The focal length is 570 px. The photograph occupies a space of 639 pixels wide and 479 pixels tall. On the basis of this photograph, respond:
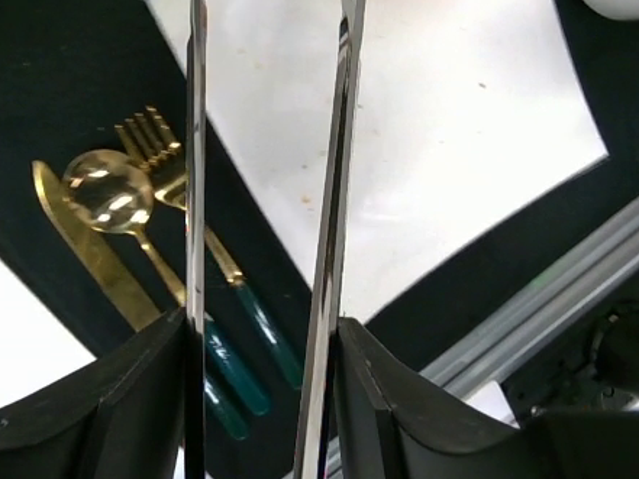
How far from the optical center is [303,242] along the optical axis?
0.32 meters

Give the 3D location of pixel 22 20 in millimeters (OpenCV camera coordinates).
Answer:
(-134, -99, 251)

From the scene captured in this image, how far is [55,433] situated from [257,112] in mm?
244

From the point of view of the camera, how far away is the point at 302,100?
30.3 centimetres

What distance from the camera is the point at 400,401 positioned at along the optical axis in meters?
0.09

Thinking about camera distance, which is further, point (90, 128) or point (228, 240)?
point (228, 240)

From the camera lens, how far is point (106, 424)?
78 millimetres

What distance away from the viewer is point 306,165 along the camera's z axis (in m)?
0.31

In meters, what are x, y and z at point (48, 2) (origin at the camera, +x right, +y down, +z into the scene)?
(-0.123, -0.108, 0.253)

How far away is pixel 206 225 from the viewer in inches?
12.01

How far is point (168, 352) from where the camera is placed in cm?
12.0

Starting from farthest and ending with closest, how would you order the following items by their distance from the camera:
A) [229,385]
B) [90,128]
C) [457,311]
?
[457,311] → [229,385] → [90,128]

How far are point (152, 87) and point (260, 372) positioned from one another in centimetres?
17.4

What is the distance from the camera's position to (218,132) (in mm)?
287

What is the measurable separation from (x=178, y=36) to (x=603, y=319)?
1.192 feet

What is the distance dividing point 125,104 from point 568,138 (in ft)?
0.89

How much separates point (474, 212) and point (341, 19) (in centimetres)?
14.3

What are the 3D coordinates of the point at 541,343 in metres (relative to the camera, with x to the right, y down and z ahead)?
(0.161, 0.076, 0.421)

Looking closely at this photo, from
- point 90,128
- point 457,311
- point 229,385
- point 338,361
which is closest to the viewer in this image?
point 338,361

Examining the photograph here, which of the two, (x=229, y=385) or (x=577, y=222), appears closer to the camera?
(x=229, y=385)

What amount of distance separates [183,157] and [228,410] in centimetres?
15.1

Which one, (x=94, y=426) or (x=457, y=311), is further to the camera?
(x=457, y=311)

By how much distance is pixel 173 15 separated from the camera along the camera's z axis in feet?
0.85
